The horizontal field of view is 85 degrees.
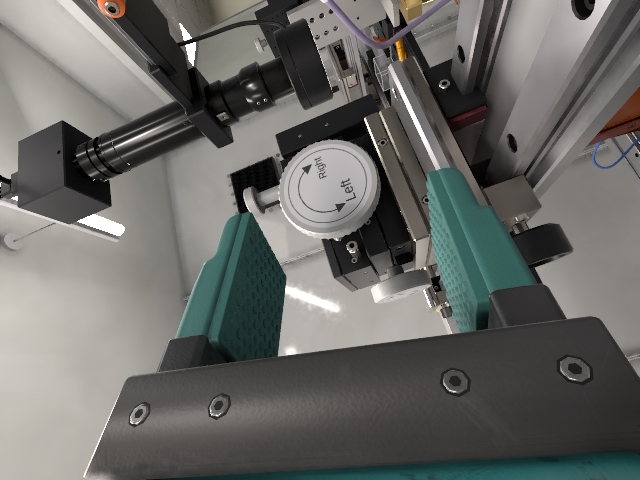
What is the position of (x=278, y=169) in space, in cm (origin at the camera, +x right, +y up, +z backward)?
(-25.1, 42.6, -209.8)

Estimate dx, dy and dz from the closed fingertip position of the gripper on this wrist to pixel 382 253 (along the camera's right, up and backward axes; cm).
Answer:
(2.3, -1.0, -5.5)

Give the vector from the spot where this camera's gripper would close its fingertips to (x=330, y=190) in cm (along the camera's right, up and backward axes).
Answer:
(-0.5, 2.2, -4.4)

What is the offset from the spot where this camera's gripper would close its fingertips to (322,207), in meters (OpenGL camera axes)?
(-0.009, 0.013, -0.042)

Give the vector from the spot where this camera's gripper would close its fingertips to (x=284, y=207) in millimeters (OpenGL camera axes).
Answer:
(-28, 14, -48)

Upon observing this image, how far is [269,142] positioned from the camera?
2.168m

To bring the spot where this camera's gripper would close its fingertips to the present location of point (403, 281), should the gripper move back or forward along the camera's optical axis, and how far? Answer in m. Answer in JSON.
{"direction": "forward", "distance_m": 0.056}

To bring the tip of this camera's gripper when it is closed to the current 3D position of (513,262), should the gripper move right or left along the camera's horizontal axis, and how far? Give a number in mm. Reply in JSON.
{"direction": "right", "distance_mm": 33}

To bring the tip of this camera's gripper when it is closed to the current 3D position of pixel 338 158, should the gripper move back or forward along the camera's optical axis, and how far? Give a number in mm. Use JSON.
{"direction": "forward", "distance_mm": 47}

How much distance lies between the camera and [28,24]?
1.484m

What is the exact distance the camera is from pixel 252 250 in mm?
118

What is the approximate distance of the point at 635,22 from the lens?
0.077m

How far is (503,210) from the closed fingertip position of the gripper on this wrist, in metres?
0.066

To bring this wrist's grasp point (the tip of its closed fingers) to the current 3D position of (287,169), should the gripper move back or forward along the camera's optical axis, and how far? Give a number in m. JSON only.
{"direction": "forward", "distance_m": 0.054}

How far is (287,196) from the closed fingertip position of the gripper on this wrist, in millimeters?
59

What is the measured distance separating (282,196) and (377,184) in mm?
49

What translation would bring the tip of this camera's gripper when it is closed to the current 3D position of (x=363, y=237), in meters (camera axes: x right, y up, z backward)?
(0.013, -0.002, -0.057)

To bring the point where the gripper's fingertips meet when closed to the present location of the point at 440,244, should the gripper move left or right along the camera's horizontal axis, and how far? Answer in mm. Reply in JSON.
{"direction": "right", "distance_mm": 29}

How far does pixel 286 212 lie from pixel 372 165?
4.9 centimetres

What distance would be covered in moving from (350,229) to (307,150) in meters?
0.050
